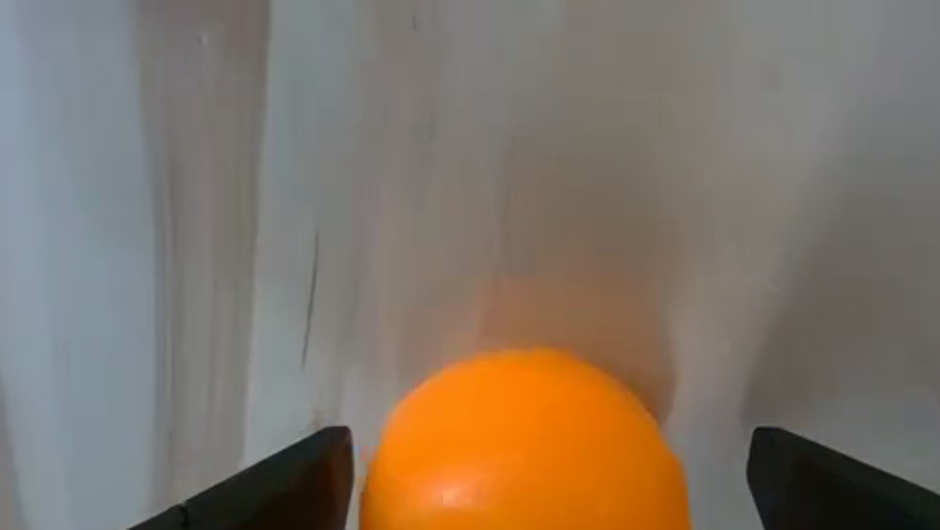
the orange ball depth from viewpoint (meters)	0.084
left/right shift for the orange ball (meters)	left by 0.008
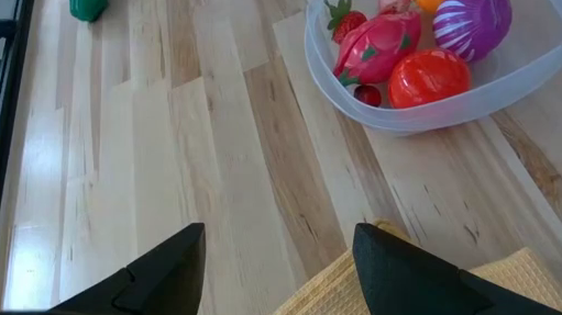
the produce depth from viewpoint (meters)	0.274
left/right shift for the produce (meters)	right by 0.091
